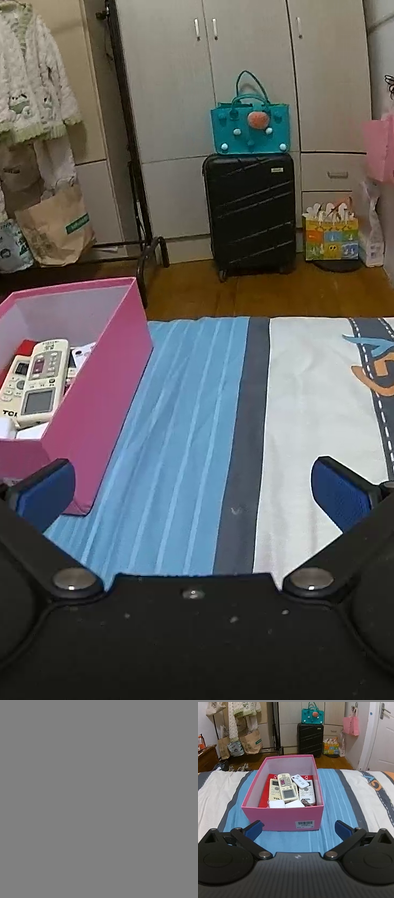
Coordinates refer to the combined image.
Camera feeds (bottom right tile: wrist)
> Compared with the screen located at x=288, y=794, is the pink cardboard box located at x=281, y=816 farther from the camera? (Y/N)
N
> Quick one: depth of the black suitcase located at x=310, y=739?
143.2 centimetres
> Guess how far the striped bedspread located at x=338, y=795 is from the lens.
43.8 centimetres
